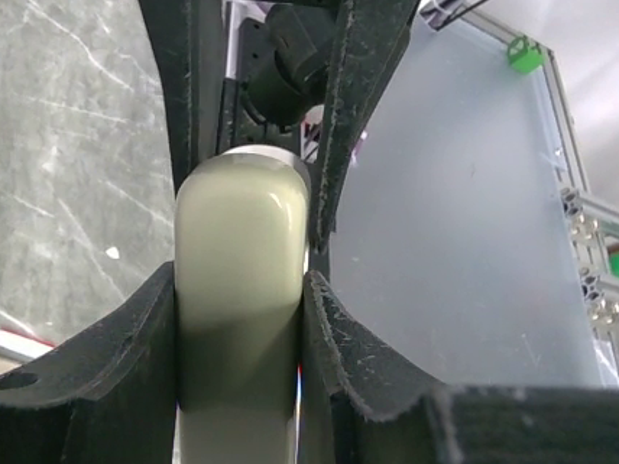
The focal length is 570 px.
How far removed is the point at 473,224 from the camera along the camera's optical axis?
2.168ft

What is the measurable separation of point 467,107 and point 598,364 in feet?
1.15

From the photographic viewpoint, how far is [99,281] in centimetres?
39.9

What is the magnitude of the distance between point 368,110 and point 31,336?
313mm

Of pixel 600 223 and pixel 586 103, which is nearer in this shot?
pixel 600 223

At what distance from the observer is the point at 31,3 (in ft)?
1.47

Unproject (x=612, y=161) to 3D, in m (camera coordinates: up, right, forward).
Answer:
(0.154, 0.651, 1.258)

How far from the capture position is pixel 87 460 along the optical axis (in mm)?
66

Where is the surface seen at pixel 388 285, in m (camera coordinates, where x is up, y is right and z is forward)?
(-0.051, 0.074, 0.551)

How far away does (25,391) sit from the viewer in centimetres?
6.9

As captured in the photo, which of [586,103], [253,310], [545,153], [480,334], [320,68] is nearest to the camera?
[253,310]

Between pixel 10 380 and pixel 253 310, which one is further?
pixel 253 310

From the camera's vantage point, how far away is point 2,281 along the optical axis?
362mm

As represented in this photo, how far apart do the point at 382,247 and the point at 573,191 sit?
37.1 centimetres

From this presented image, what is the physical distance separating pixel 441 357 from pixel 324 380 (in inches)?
19.53

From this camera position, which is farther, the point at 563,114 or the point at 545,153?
the point at 563,114

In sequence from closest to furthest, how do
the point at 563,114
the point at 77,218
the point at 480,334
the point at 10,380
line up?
the point at 10,380
the point at 77,218
the point at 480,334
the point at 563,114

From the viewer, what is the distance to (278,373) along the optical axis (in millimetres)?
126

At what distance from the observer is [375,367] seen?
0.279 ft

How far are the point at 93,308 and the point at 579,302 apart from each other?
0.59 metres

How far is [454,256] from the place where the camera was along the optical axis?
0.62 m

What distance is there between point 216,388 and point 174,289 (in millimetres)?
24

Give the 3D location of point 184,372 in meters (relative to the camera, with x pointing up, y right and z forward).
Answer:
(-0.032, -0.028, 0.127)
